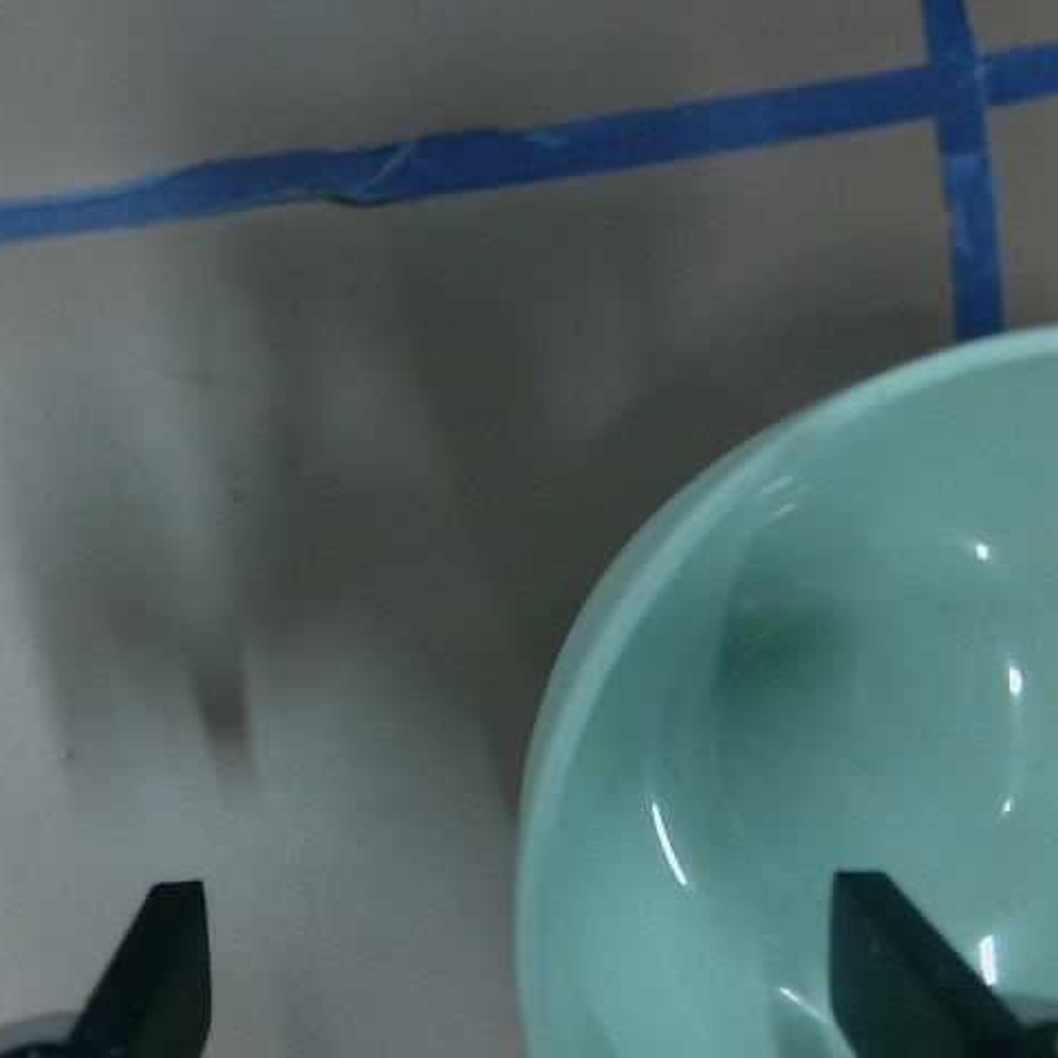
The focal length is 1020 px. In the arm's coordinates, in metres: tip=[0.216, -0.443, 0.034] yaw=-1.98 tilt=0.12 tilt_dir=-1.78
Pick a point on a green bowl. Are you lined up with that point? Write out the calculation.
Green bowl: pixel (856, 655)
Spot straight below the gripper: (512, 899)
Offset right in the image ≈ 0.072 m
Offset up in the image ≈ 0.030 m
Image right, in the arm's axes = (cos(yaw), sin(yaw)) = (cos(-1.98), sin(-1.98)) = (-0.398, -0.917)
Image up, in the arm's axes = (-sin(yaw), cos(yaw)) = (0.917, -0.398)
Move = offset right × image right + offset up × image up = 0.072 × (-0.398, -0.917) + 0.030 × (0.917, -0.398) = (-0.001, -0.078) m
New position = tip + move = (0.216, -0.443) + (-0.001, -0.078) = (0.215, -0.521) m
Distance to move = √((-0.001)² + (-0.078)²) = 0.078 m
Lined up (within 0.02 m)? 0.078 ≥ 0.02, so no
